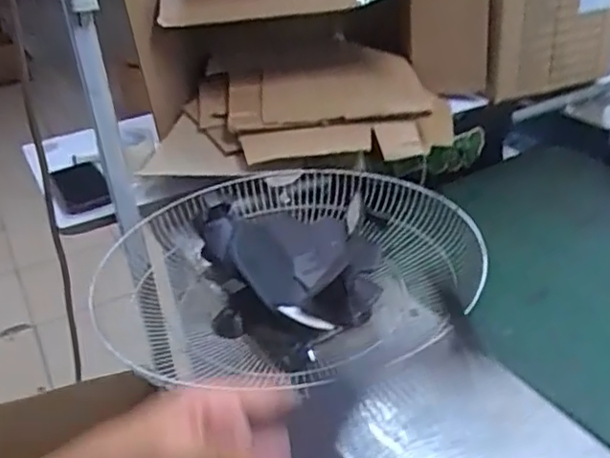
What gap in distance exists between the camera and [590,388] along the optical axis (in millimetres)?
716

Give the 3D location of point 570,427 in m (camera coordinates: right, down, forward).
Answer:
(0.234, 0.176, 0.571)

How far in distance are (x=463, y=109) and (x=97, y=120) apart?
2.173 feet

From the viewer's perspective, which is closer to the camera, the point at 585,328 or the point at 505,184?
the point at 585,328

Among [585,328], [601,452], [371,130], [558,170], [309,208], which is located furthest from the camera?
[558,170]

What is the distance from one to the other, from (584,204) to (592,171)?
0.111 metres

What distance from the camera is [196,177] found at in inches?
38.26

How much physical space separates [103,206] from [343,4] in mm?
543

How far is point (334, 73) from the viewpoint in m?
1.171

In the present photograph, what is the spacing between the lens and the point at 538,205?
40.04 inches

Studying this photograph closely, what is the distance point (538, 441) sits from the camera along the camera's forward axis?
0.560m

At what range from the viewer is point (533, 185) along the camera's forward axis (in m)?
1.085

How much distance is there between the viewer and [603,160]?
111.4 cm

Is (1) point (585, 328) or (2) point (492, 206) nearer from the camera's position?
(1) point (585, 328)

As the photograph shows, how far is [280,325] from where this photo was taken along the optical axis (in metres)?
0.699

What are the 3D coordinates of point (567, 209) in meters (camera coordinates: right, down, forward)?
(0.412, -0.031, 1.015)

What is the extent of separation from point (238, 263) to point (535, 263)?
15.68 inches

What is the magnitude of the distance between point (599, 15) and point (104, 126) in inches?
36.17

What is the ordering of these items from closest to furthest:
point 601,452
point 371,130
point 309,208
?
point 601,452, point 309,208, point 371,130

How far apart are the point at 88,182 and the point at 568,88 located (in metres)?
0.921

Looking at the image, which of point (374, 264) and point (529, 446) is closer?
point (529, 446)

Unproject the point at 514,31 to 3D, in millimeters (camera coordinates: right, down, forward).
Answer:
(375, -354, 1156)

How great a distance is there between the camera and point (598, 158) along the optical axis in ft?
3.720
